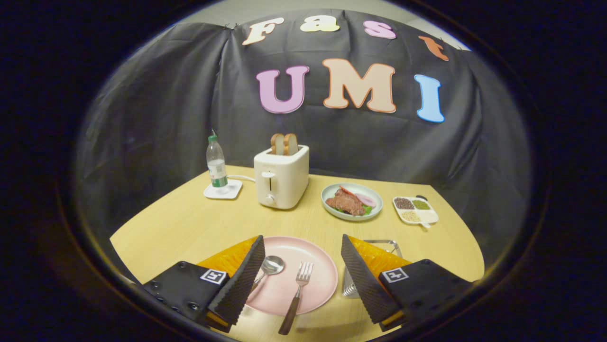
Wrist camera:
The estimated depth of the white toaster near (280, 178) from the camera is 40.3 cm.
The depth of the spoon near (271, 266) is 25.0 cm.
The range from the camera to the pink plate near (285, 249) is 30.2 cm.
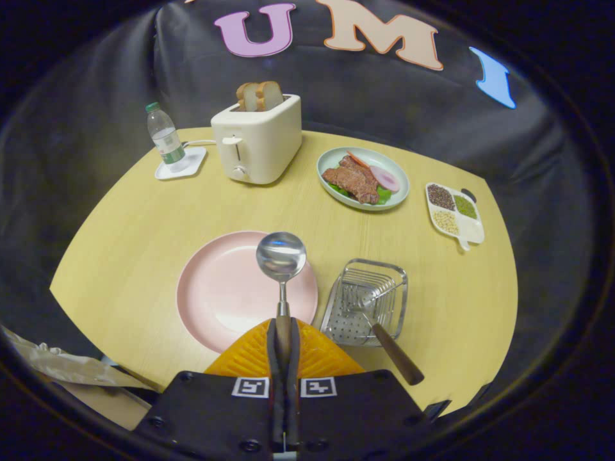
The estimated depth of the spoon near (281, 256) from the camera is 15.7 cm.
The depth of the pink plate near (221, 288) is 28.7 cm.
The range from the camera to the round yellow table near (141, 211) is 38.1 cm.
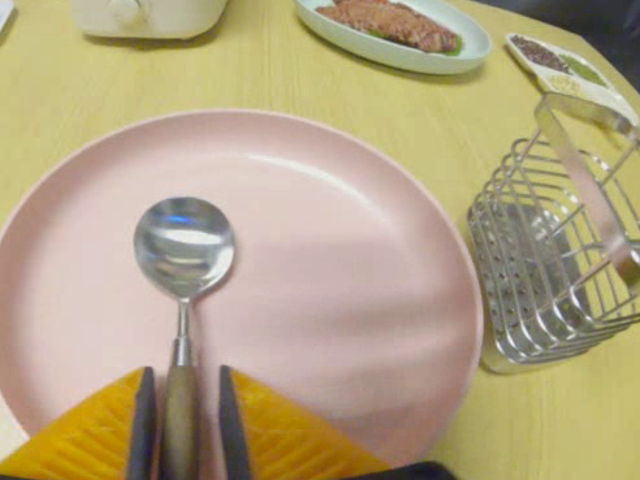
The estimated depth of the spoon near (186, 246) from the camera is 18.0 cm.
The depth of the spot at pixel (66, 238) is 17.2 cm.
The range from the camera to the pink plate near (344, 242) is 20.9 cm.
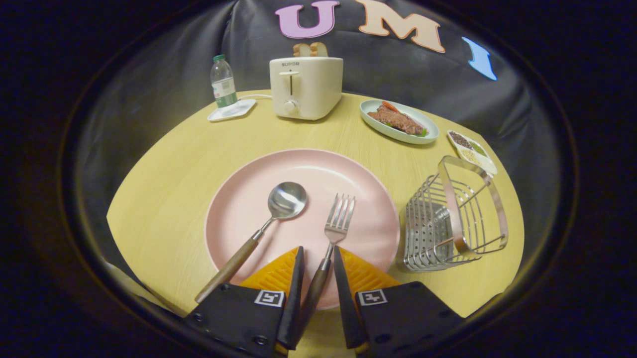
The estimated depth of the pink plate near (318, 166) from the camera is 22.5 cm.
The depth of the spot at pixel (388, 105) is 34.2 cm.
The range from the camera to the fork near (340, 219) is 18.1 cm.
